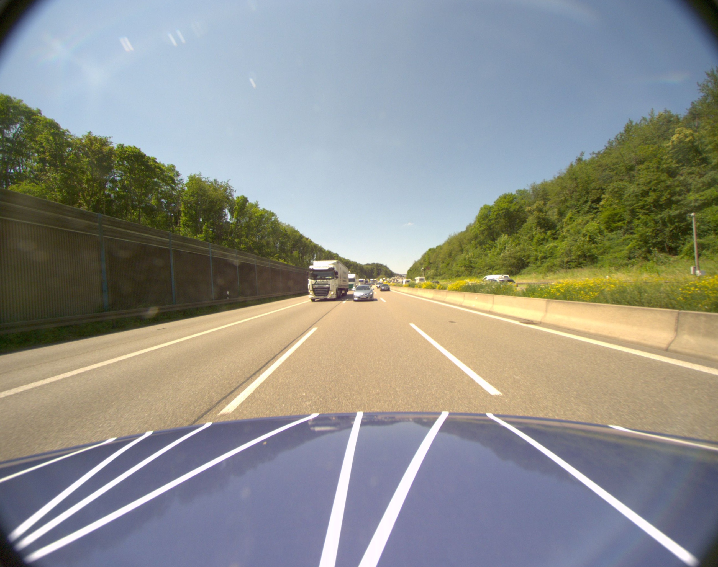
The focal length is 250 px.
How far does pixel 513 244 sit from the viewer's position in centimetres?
5794

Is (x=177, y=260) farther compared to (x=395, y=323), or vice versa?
(x=177, y=260)

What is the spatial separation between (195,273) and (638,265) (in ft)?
141

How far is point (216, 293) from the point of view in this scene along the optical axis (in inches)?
769

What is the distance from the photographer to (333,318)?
12330mm

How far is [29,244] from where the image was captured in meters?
8.80

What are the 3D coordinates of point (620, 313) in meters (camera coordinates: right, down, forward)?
(6.16, 0.65, 5.96)

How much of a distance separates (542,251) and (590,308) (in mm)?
51967

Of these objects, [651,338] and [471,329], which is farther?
[471,329]

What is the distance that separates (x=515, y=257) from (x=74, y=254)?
64425 mm

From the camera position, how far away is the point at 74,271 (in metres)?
10.1

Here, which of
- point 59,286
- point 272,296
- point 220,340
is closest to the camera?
point 220,340

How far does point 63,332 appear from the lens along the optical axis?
9150 millimetres

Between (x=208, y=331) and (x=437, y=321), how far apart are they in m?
9.14

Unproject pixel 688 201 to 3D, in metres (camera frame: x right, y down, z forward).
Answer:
(34.65, -8.92, 26.65)

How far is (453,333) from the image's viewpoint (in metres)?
7.97

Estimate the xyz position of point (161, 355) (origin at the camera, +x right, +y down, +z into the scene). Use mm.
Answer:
(-5128, 1770, 6504)

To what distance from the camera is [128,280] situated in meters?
12.4

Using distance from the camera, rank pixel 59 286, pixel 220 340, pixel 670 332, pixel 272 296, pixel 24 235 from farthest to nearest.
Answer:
pixel 272 296 → pixel 59 286 → pixel 24 235 → pixel 220 340 → pixel 670 332

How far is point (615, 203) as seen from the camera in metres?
40.5

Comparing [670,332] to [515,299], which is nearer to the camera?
[670,332]

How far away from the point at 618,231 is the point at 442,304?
40.7 m

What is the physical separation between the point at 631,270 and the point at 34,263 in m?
46.7
